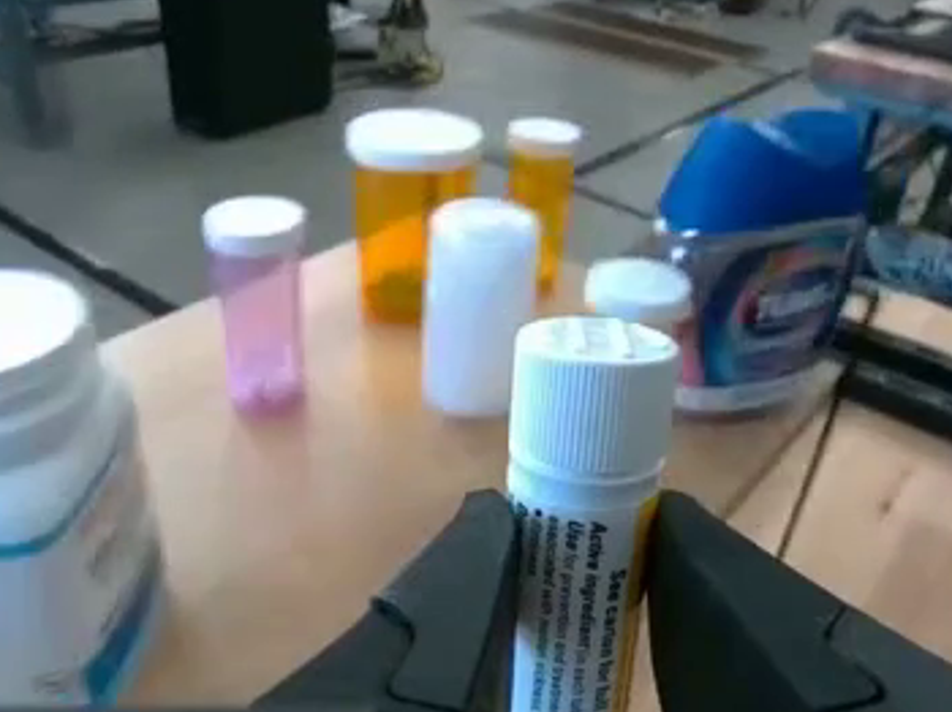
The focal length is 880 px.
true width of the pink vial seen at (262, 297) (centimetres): 2.3
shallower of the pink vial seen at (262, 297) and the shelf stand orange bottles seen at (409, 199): pink vial
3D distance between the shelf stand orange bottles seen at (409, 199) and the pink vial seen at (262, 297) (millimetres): 69
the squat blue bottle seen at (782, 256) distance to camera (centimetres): 25.2
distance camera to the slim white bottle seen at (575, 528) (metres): 0.100
